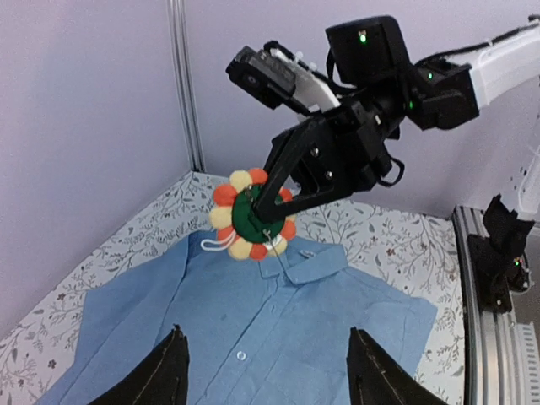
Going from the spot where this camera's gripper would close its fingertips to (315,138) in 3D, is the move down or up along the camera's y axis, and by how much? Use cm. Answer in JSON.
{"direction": "up", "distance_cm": 9.7}

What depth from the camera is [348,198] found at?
661mm

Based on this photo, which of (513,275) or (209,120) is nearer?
(513,275)

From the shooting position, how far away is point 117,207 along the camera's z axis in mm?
608

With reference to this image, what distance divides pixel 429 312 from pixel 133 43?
792mm

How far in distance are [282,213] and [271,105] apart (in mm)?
93

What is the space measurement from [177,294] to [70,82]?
17.31 inches

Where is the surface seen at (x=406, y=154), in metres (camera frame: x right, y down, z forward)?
(0.317, -0.100, 0.600)

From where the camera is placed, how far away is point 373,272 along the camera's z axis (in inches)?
18.34

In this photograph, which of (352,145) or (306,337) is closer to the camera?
(352,145)

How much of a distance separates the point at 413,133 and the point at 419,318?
1.291 ft

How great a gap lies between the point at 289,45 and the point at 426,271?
54.0cm

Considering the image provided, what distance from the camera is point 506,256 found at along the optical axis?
362 millimetres

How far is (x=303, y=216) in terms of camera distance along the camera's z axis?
61.0cm

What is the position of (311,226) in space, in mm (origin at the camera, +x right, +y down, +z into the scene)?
(91, 57, 582)

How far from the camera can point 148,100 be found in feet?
2.084

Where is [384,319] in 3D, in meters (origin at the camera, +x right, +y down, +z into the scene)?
(0.172, 0.178, 0.375)

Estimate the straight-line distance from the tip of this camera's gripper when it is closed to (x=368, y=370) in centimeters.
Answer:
3.7

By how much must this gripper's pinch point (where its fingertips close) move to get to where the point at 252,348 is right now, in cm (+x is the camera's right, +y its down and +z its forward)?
(-2.0, 15.0, 25.8)

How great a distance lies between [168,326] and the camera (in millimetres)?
377

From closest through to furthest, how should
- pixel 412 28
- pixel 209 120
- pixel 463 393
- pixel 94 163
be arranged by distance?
1. pixel 463 393
2. pixel 412 28
3. pixel 94 163
4. pixel 209 120

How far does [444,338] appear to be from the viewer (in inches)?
13.30

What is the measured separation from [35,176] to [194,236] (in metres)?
0.332

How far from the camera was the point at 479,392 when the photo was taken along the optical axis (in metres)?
0.252

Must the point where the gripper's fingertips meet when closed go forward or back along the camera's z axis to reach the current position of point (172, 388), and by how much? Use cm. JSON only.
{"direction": "back", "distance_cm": 1.8}

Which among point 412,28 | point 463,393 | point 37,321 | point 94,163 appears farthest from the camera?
point 94,163

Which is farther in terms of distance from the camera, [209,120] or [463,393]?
[209,120]
